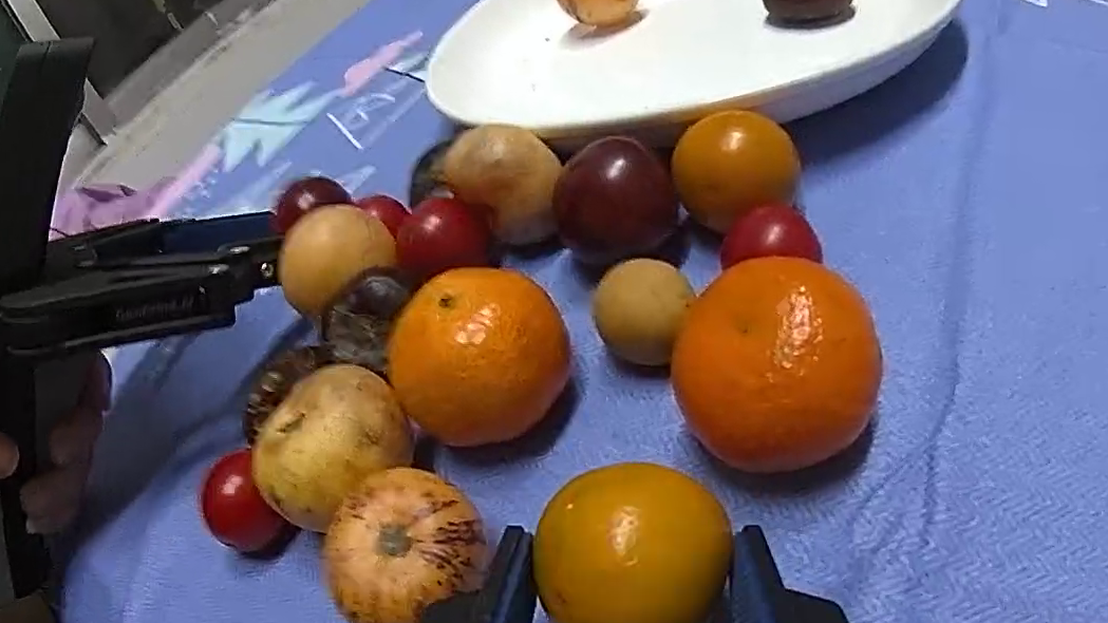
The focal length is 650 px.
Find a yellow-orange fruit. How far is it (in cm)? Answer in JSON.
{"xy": [630, 573], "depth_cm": 10.3}
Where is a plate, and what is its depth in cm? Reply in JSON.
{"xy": [694, 51], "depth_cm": 26.5}
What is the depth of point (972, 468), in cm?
13.0
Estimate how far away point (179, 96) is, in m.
1.02
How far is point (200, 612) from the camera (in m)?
0.16
